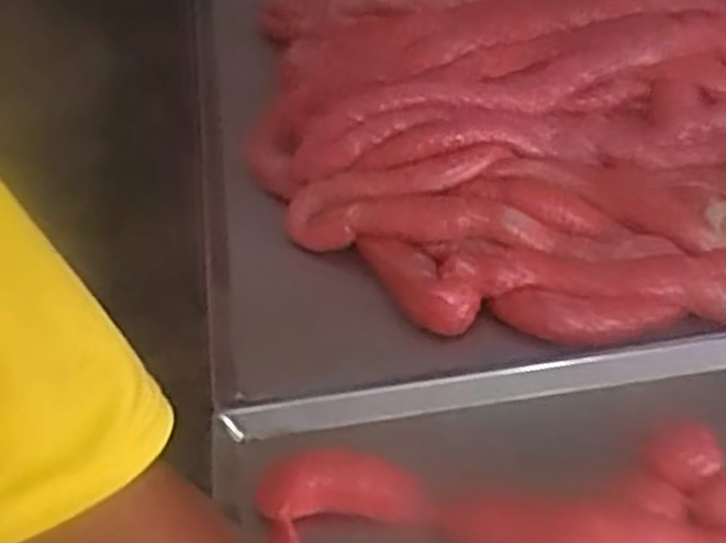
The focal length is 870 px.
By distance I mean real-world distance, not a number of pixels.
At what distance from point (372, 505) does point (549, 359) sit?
15.8cm

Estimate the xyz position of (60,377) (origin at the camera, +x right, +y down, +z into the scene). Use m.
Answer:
(-0.116, 0.041, 0.338)

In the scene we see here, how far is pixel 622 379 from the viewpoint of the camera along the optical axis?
57.5 centimetres

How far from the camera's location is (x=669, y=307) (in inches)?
23.97

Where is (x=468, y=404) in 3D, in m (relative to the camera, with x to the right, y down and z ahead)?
(0.069, 0.087, 0.569)

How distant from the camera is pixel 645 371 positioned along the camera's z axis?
576 millimetres

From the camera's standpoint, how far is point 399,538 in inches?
19.95

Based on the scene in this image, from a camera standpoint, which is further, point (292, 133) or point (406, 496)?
point (292, 133)

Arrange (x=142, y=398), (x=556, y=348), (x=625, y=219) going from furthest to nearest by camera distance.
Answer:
(x=625, y=219)
(x=556, y=348)
(x=142, y=398)

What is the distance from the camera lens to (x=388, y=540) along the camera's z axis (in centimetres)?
50.5

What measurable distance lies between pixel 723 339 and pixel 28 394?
1.479 feet

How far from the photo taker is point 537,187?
672mm

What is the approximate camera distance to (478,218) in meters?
0.654

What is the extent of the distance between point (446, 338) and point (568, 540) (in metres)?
0.174

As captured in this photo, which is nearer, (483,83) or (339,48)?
(483,83)

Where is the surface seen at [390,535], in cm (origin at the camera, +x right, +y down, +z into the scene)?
(1.6, 15.5, 50.7)

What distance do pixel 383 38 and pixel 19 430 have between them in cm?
54.4

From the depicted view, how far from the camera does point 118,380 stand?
0.359 meters

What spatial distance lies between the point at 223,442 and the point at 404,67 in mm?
348

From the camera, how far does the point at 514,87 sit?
0.731 metres

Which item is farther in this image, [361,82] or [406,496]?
[361,82]

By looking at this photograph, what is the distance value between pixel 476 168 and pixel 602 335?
16.3 cm

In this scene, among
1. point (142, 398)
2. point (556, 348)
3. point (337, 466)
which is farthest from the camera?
point (556, 348)
